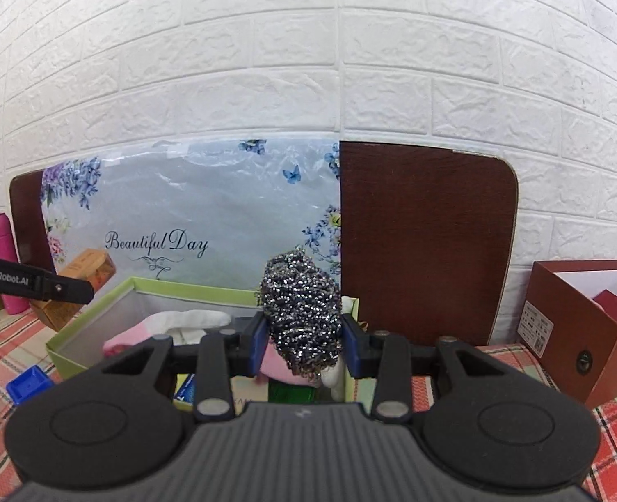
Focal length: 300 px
[request] how far away is the spot at (458, 114) from the camera in this shot
Answer in a sentence.
[reply] The spot at (458, 114) sits about 0.292 m away.
[request] In this picture, how far from the camera is the spot at (286, 302)? Answer in a sentence.
[reply] It's 0.131 m away.
[request] How long would a straight line from the spot at (458, 114) to the spot at (286, 302) be? Tell me briefly.
[reply] Around 0.300 m, point to point.
